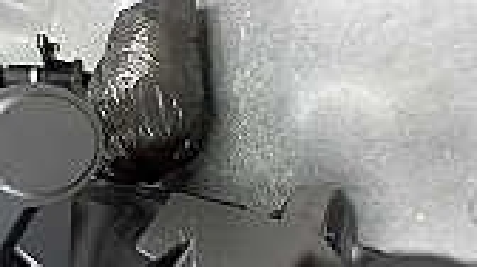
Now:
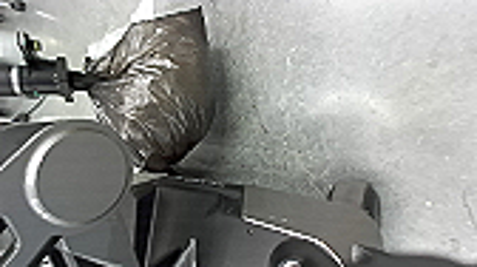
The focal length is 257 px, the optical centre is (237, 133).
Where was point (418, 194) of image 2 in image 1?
[407, 204]
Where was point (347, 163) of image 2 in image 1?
[315, 161]
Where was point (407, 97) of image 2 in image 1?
[391, 70]
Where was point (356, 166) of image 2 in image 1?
[326, 165]
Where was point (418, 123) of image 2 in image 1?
[407, 105]
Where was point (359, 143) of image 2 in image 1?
[329, 134]
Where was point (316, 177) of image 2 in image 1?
[278, 180]
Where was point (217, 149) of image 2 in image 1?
hidden
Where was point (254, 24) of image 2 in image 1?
out of view
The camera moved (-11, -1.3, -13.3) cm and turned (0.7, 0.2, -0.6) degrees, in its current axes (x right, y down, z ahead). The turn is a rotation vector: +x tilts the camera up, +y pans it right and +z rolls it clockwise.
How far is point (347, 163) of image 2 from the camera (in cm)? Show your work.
Match in image 1: (315, 161)
Lens distortion: small
With the camera's turn undone = (315, 161) rotated by (-0.7, -0.2, 0.6) degrees = (314, 165)
Shift in x = 314 - 347 = -33 px
Pixels from centre = 314 - 237 = 77 px
Depth = (focal length · move right - pixels from centre · move ahead) / shift = (257 · (-11) - 77 · (-13.3)) / (-33) = (-2827 - (-1024.1)) / (-33) = -1802.9 / (-33) = 54.6 cm
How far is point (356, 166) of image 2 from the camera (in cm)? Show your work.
Match in image 1: (326, 165)
Lens distortion: small
With the camera's turn undone = (326, 165) rotated by (-0.7, -0.2, 0.6) degrees = (325, 169)
Shift in x = 325 - 356 = -31 px
Pixels from centre = 325 - 237 = 88 px
Depth = (focal length · move right - pixels from centre · move ahead) / shift = (257 · (-11) - 88 · (-13.3)) / (-31) = (-2827 - (-1170.4)) / (-31) = -1656.6 / (-31) = 53.4 cm
